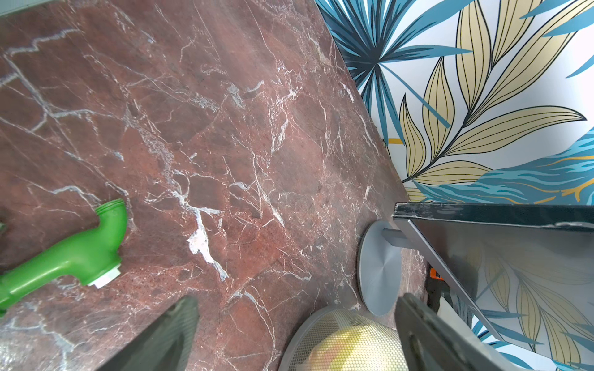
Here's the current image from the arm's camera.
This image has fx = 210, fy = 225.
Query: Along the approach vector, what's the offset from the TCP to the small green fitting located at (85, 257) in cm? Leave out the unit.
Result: 6
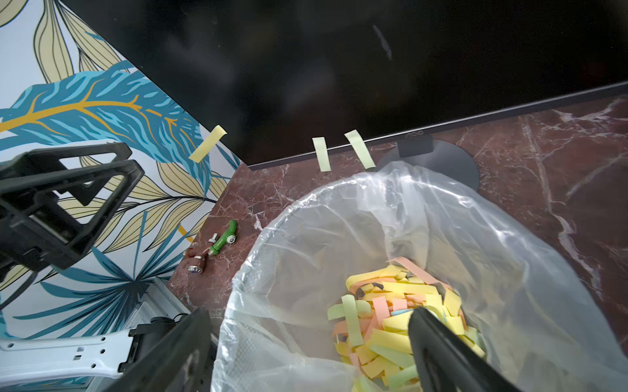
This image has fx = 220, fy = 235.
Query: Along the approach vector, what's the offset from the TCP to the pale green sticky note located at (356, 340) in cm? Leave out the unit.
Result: 14
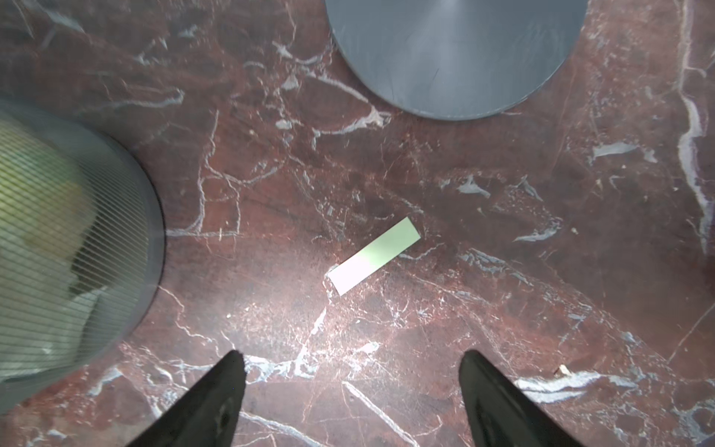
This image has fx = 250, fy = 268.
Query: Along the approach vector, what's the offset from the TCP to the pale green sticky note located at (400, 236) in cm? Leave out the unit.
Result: 11
